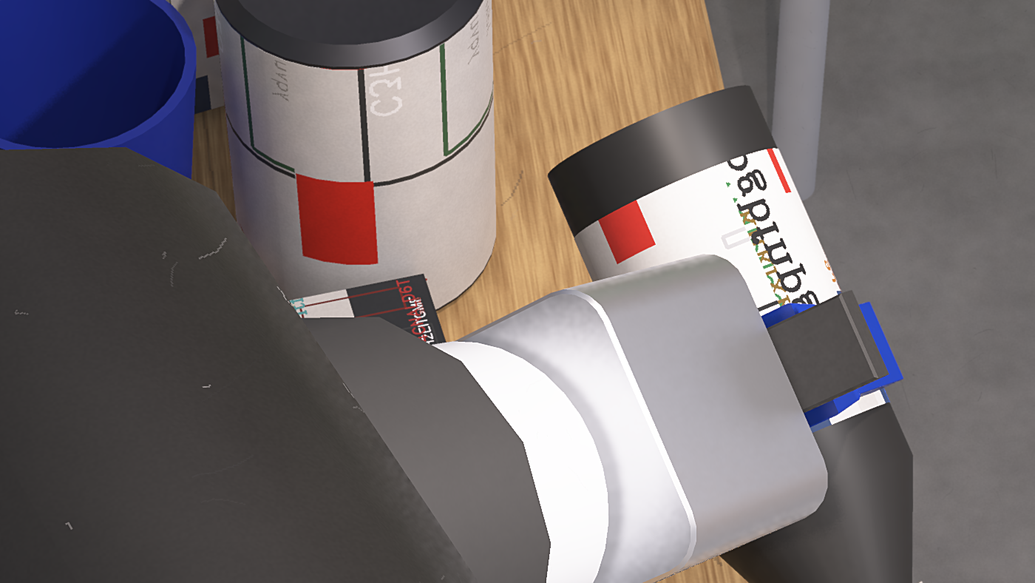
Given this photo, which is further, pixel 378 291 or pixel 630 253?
pixel 378 291

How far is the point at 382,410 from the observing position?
1.793 feet

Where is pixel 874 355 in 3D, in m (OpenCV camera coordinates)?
(0.068, 0.012, 0.647)

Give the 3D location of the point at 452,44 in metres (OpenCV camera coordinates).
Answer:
(-0.017, -0.064, 0.879)

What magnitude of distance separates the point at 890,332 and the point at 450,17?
43.45 inches

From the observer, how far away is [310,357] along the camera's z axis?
20.82 inches

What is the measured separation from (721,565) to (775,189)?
0.656 feet

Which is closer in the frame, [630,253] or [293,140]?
[630,253]

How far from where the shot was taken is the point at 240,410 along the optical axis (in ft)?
1.639

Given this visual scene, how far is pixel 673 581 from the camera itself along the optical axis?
2.919 ft

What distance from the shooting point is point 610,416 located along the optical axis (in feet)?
1.999

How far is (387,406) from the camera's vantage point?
0.548m

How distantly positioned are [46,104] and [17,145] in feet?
0.220

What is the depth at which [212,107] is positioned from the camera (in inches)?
39.65

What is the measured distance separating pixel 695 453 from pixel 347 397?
105mm

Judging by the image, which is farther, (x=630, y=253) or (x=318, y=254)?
(x=318, y=254)

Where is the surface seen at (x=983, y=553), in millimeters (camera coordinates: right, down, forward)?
(255, 143, 1844)

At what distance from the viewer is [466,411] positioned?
564 mm

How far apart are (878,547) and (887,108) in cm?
138.3

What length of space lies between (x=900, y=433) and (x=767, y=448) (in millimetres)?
90

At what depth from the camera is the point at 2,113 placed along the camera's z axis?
0.926m
